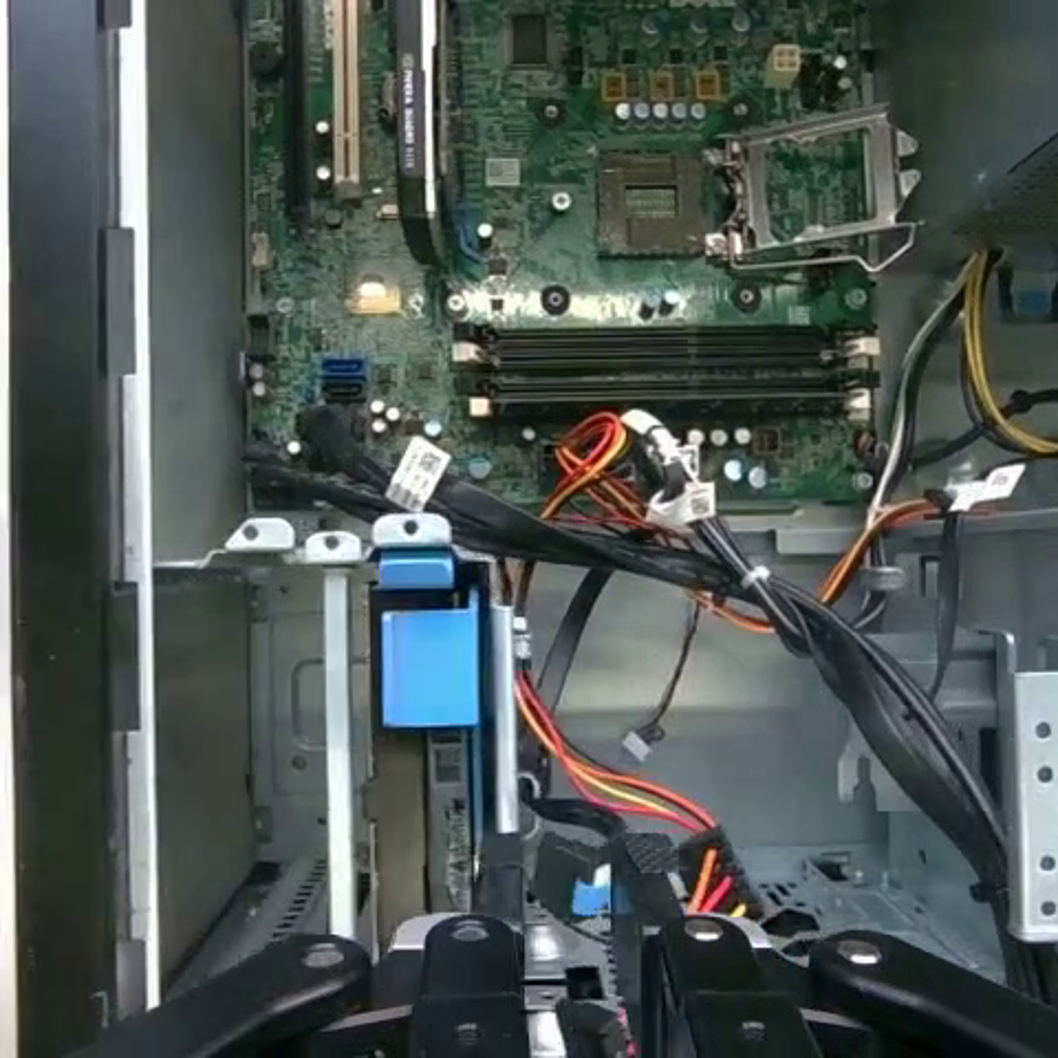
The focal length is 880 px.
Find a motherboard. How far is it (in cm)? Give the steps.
Pixel: (532, 214)
Endpoints: (250, 254), (862, 254)
Size in the image = 862 - 250 = 612 px
Physical size ≈ 23.4 cm
Depth = focal length * physical size / size in the image = 880 * 23.4 / 612 = 33.6 cm
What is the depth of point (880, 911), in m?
0.313
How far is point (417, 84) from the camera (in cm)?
27.3
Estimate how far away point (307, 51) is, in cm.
33.7
